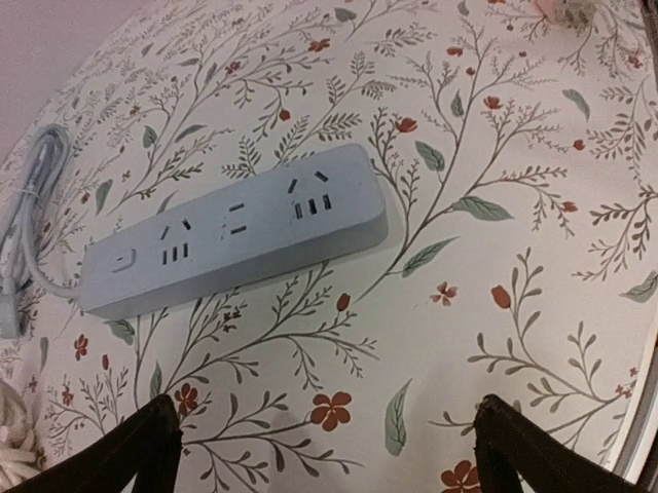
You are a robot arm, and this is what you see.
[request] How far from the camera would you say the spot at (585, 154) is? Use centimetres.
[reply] about 15.3 cm
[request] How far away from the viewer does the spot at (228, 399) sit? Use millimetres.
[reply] about 149 mm
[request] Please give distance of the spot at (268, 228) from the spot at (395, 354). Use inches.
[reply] about 3.0 in
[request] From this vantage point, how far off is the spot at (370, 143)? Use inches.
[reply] about 7.5 in
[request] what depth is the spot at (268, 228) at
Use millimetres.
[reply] about 149 mm
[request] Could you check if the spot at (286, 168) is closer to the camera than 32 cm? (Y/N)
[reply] Y
